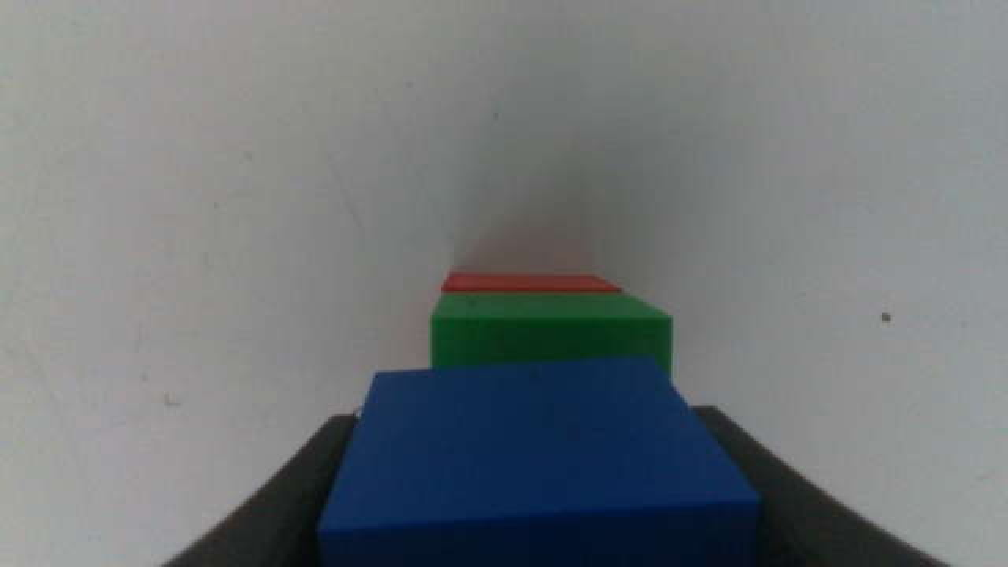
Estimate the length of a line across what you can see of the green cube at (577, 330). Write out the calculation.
True size: about 5.2 cm
Endpoints: (431, 326), (669, 334)
Apparent size = sqrt((669 - 431)^2 + (334 - 326)^2) = 238 px
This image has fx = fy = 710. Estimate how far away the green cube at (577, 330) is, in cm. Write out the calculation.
Distance from the camera = focal length * true size / apparent size = 710 * 5.2 / 238 = 15.5 cm
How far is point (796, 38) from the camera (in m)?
0.240
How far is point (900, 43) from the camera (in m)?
0.241
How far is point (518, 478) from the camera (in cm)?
11.6
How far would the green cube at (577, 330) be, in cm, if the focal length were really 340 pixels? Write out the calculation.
Distance from the camera = focal length * true size / apparent size = 340 * 5.2 / 238 = 7.4 cm
